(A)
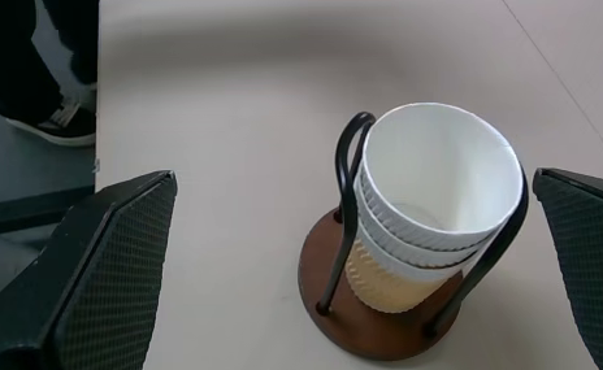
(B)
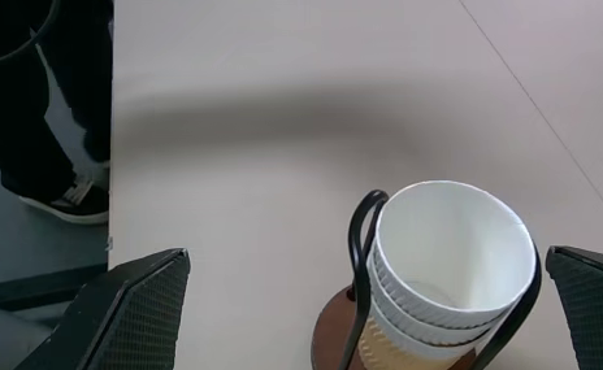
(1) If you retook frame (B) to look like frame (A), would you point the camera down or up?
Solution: down
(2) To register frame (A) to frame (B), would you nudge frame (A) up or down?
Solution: down
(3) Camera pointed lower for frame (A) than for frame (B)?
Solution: yes
